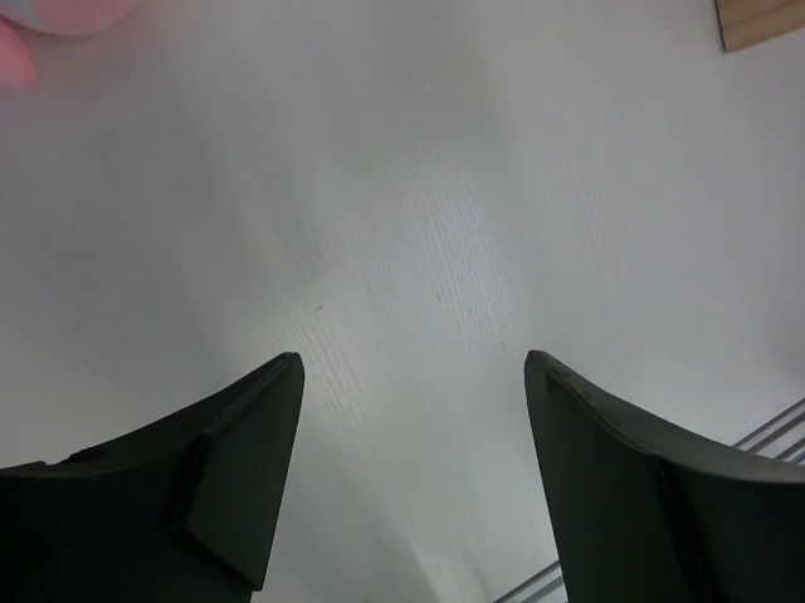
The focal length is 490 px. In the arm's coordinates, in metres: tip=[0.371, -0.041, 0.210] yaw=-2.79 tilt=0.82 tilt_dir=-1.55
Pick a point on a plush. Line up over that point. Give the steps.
Plush: at (82, 24)
Where the gripper would land: (321, 302)
Error right in the picture ≈ -0.122 m
Error up in the picture ≈ 0.148 m
Picture right, in the arm's axes = (cos(yaw), sin(yaw)) = (cos(-2.79), sin(-2.79)) = (-0.939, -0.344)
Picture up, in the arm's axes = (-sin(yaw), cos(yaw)) = (0.344, -0.939)
Move = error right × picture right + error up × picture up = -0.122 × (-0.939, -0.344) + 0.148 × (0.344, -0.939) = (0.165, -0.097) m
Target = tip + move = (0.371, -0.041) + (0.165, -0.097) = (0.536, -0.138) m
Distance to move = √(0.165² + (-0.097)²) = 0.191 m
Lined up to begin with (within 0.02 m)? 0.191 ≥ 0.02, so no
